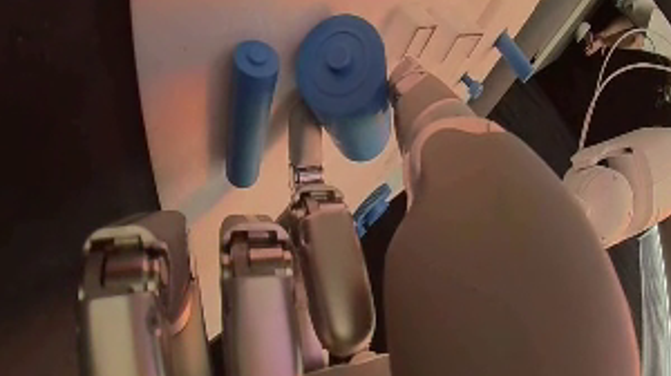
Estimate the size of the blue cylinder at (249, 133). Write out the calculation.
Physical size: about 4.7 cm
Opposite edges: (245, 187), (257, 40)
Apparent size = sqrt((257 - 245)^2 + (187 - 40)^2) = 147 px
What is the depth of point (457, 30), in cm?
14.9
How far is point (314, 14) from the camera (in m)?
0.098
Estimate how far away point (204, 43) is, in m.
0.074
